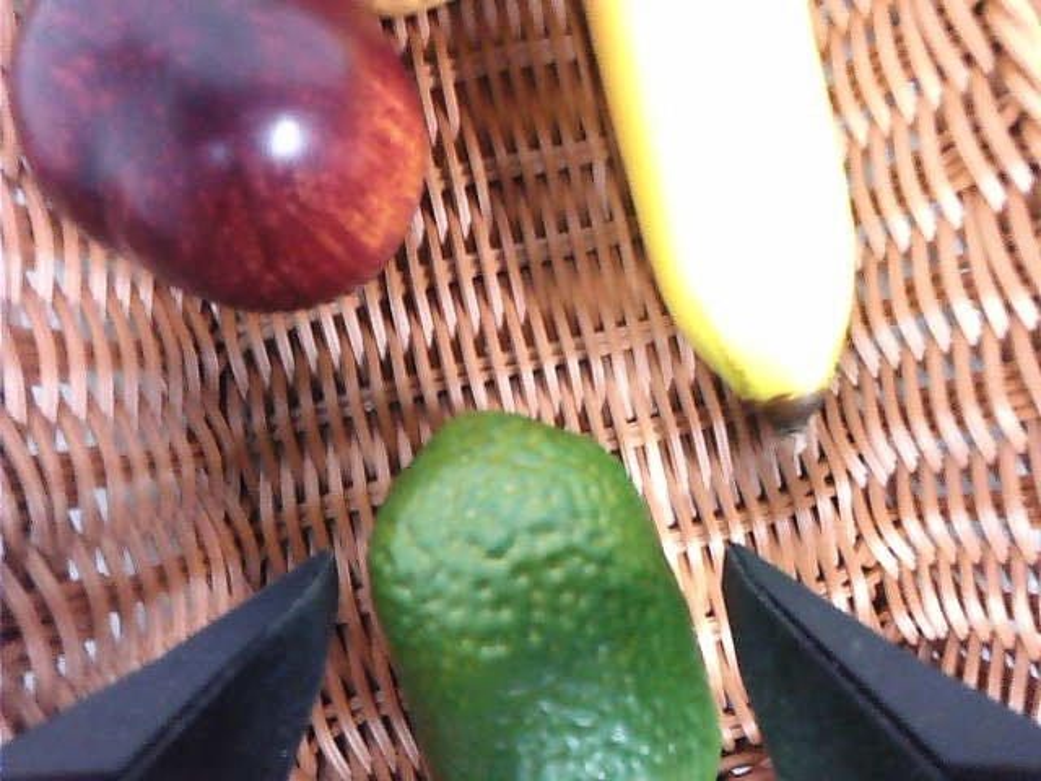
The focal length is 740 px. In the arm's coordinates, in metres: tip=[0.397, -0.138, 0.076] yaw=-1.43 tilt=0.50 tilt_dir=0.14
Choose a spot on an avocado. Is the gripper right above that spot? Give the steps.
Avocado: at (535, 620)
Spot straight below the gripper: (538, 568)
Gap right in the image ≈ -0.001 m
Gap up in the image ≈ -0.006 m
Image right, in the arm's axes = (cos(yaw), sin(yaw)) = (cos(-1.43), sin(-1.43)) = (0.140, -0.990)
Image up, in the arm's axes = (-sin(yaw), cos(yaw)) = (0.990, 0.140)
Move = gap right × image right + gap up × image up = -0.001 × (0.140, -0.990) + (-0.006) × (0.990, 0.140) = (-0.006, 0.000) m
Goal = tip + move = (0.397, -0.138) + (-0.006, 0.000) = (0.391, -0.138) m
Length of the move = √((-0.006)² + 0.000²) = 0.006 m
Lined up (within 0.02 m)? 0.006 < 0.02, so yes
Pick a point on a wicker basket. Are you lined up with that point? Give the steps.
Wicker basket: at (535, 309)
Spot straight below the gripper: (538, 568)
Gap right in the image ≈ 0.000 m
Gap up in the image ≈ 0.055 m
Image right, in the arm's axes = (cos(yaw), sin(yaw)) = (cos(-1.43), sin(-1.43)) = (0.140, -0.990)
Image up, in the arm's axes = (-sin(yaw), cos(yaw)) = (0.990, 0.140)
Move = gap right × image right + gap up × image up = 0.000 × (0.140, -0.990) + 0.055 × (0.990, 0.140) = (0.054, 0.008) m
Goal = tip + move = (0.397, -0.138) + (0.054, 0.008) = (0.451, -0.130) m
Length of the move = √(0.054² + 0.008²) = 0.055 m
Lined up (within 0.02 m)? 0.055 ≥ 0.02, so no
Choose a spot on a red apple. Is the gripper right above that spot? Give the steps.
Red apple: at (212, 147)
Spot straight below the gripper: (538, 568)
Gap right in the image ≈ -0.048 m
Gap up in the image ≈ 0.064 m
Image right, in the arm's axes = (cos(yaw), sin(yaw)) = (cos(-1.43), sin(-1.43)) = (0.140, -0.990)
Image up, in the arm's axes = (-sin(yaw), cos(yaw)) = (0.990, 0.140)
Move = gap right × image right + gap up × image up = -0.048 × (0.140, -0.990) + 0.064 × (0.990, 0.140) = (0.057, 0.056) m
Goal = tip + move = (0.397, -0.138) + (0.057, 0.056) = (0.454, -0.082) m
Length of the move = √(0.057² + 0.056²) = 0.080 m
Lined up (within 0.02 m)? 0.080 ≥ 0.02, so no
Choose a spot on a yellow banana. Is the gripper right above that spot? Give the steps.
Yellow banana: at (731, 179)
Spot straight below the gripper: (538, 568)
Gap right in the image ≈ 0.035 m
Gap up in the image ≈ 0.069 m
Image right, in the arm's axes = (cos(yaw), sin(yaw)) = (cos(-1.43), sin(-1.43)) = (0.140, -0.990)
Image up, in the arm's axes = (-sin(yaw), cos(yaw)) = (0.990, 0.140)
Move = gap right × image right + gap up × image up = 0.035 × (0.140, -0.990) + 0.069 × (0.990, 0.140) = (0.073, -0.025) m
Goal = tip + move = (0.397, -0.138) + (0.073, -0.025) = (0.470, -0.163) m
Length of the move = √(0.073² + (-0.025)²) = 0.077 m
Lined up (within 0.02 m)? 0.077 ≥ 0.02, so no
